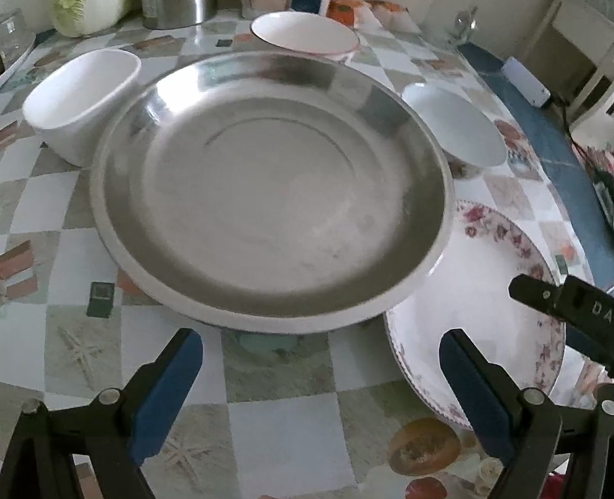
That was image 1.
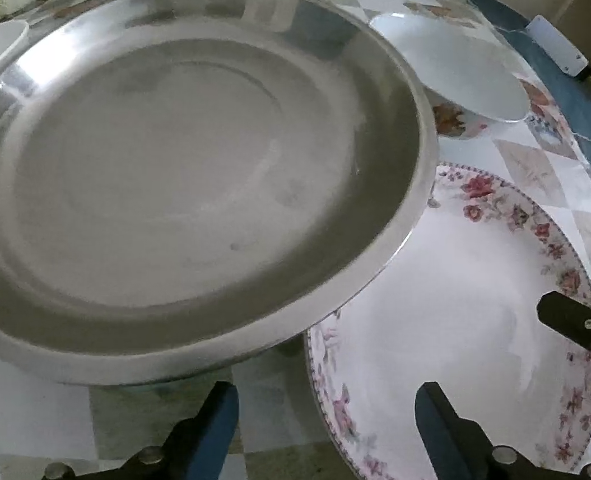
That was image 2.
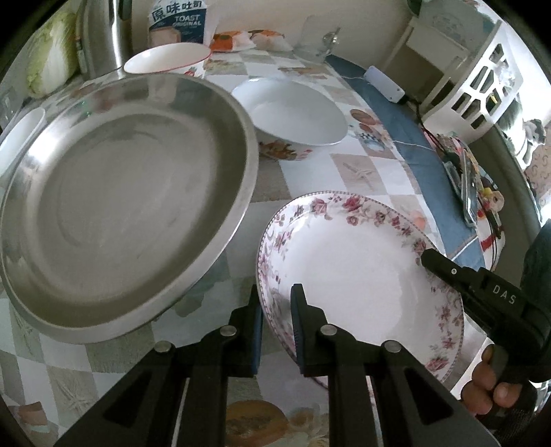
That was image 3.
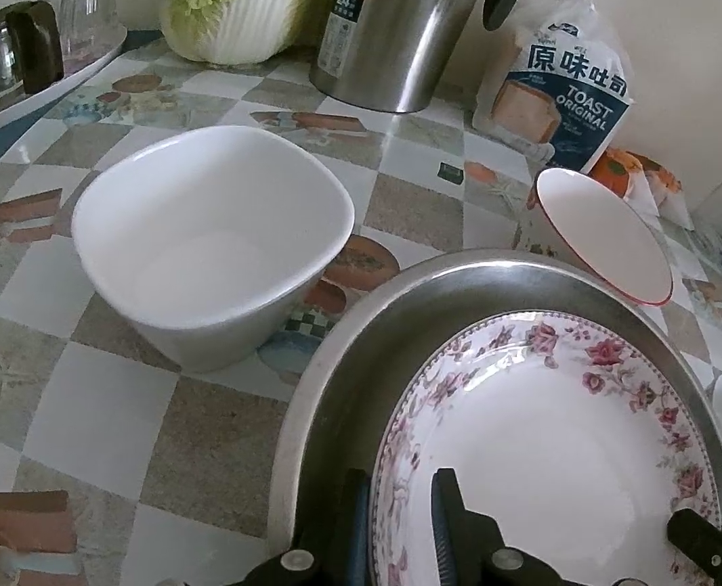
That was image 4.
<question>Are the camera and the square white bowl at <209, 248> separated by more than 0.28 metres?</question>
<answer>no</answer>
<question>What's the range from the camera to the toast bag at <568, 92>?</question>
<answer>about 0.311 metres</answer>
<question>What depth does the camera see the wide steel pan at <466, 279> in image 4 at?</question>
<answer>about 0.165 metres</answer>
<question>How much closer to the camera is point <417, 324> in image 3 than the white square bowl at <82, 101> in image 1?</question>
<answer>0.086 metres</answer>
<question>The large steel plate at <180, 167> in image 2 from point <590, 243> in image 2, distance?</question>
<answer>about 0.297 metres</answer>
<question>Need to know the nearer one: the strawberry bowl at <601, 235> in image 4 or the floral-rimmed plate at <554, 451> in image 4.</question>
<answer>the floral-rimmed plate</answer>
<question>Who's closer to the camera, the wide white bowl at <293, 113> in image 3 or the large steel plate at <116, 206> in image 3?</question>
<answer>the large steel plate</answer>
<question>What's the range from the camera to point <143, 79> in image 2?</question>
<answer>about 0.167 metres</answer>
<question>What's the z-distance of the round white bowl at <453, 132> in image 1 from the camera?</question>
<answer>about 0.272 metres</answer>
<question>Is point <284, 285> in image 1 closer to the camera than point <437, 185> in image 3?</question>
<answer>yes</answer>
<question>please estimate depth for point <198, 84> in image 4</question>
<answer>about 0.330 metres</answer>
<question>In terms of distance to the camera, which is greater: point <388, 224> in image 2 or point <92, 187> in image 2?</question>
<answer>point <92, 187> in image 2</answer>
